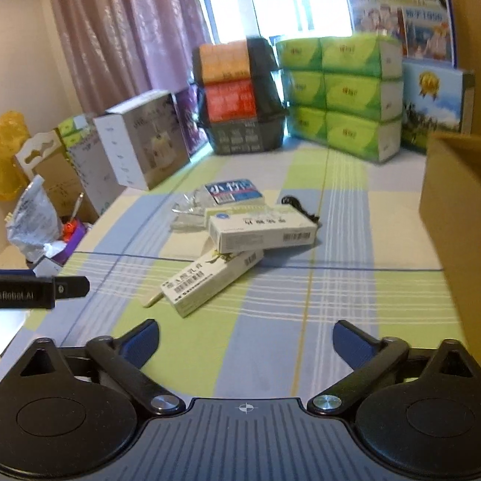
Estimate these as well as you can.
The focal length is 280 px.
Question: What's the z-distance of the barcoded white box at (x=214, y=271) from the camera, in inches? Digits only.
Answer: 12.1

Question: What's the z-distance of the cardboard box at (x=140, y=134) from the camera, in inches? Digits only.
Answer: 18.9

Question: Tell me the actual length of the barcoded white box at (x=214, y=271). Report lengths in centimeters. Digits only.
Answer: 9.6

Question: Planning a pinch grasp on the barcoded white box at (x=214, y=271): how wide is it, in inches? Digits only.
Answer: 1.8

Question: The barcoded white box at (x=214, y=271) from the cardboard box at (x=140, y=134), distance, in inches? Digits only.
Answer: 13.8

